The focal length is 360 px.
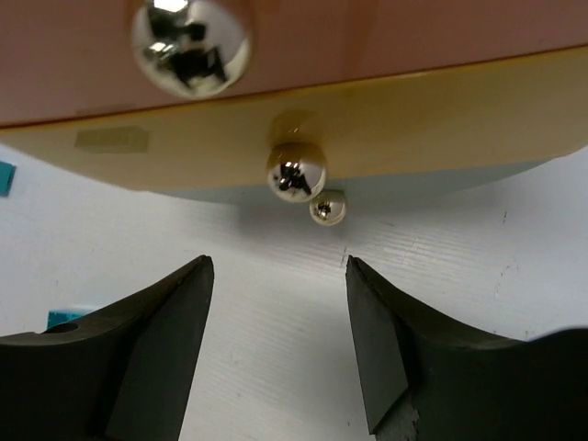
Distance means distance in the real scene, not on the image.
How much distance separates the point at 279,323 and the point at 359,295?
154 mm

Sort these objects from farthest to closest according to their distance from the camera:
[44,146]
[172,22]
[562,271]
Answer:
1. [562,271]
2. [44,146]
3. [172,22]

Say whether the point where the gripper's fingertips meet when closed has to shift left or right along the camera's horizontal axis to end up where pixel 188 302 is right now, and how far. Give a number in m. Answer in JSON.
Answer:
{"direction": "left", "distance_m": 0.027}

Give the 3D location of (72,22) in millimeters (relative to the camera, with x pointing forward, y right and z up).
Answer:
(72, -45, 41)

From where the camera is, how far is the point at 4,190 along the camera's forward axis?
0.352 meters

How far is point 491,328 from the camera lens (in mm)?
227

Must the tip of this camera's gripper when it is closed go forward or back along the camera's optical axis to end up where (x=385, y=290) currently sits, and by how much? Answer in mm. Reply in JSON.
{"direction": "back", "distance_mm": 44}

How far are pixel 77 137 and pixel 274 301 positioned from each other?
180 mm

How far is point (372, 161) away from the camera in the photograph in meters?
0.145

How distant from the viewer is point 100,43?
3.05 inches

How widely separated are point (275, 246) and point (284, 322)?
0.056m

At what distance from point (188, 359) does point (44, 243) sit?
29.8 centimetres

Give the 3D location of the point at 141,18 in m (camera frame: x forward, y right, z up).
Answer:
(0.061, -0.026, 0.036)

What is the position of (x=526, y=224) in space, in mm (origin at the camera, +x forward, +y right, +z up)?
(230, 150, 1)

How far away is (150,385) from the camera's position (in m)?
0.085

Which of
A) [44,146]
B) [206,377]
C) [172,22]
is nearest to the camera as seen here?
[172,22]

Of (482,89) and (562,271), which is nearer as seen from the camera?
(482,89)

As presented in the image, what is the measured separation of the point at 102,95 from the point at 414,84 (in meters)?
0.083

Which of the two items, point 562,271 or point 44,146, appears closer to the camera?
point 44,146

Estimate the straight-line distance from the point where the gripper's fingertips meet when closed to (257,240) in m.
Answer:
0.130

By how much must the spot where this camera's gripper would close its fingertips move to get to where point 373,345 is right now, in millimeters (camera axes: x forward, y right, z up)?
(-47, 29, -18)

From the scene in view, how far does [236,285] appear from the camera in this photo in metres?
0.278

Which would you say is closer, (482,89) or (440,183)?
(482,89)

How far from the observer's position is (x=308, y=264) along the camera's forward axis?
0.265m

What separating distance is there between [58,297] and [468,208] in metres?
0.349

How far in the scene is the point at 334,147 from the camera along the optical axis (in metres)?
0.131

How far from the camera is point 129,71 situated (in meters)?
0.086
